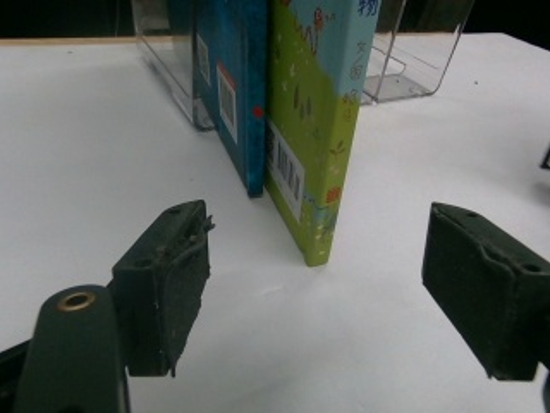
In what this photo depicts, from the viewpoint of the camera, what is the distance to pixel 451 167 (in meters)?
0.25

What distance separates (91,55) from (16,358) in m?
0.32

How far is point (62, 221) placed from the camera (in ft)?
0.57

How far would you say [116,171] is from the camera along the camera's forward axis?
8.08 inches

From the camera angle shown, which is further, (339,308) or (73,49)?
(73,49)

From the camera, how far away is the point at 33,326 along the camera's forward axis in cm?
13.3

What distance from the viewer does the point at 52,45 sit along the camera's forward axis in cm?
32.8

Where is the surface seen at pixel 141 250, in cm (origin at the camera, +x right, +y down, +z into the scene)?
(-2.6, 0.9, 7.4)

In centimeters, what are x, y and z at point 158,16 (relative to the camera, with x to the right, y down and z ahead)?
(-8.4, -13.8, 27.2)

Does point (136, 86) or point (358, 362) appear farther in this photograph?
point (136, 86)

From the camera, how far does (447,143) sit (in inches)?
10.95

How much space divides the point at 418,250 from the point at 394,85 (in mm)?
212

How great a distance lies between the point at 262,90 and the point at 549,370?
0.452 ft

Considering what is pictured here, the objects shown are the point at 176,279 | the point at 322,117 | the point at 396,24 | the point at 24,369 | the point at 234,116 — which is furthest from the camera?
the point at 396,24

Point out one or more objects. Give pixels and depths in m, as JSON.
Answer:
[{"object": "green-backed book", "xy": [311, 129], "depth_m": 0.136}]

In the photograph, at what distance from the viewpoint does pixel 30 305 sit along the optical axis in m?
0.14

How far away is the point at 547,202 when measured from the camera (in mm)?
236

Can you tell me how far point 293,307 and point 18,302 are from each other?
0.341 ft
